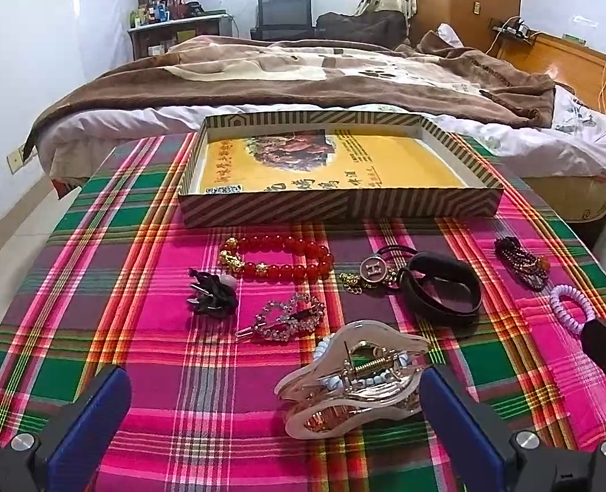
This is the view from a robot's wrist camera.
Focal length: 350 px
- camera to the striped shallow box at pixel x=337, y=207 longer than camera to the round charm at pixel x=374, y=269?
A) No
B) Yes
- B
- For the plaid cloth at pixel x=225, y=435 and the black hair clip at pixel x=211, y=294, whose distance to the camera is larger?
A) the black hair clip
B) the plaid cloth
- A
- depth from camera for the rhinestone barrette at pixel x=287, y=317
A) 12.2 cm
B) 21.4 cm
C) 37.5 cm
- B
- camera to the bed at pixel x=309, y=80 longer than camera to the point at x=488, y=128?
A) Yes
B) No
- A
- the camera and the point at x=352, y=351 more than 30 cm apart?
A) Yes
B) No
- B
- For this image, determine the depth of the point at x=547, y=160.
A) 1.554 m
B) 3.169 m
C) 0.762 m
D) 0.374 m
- C
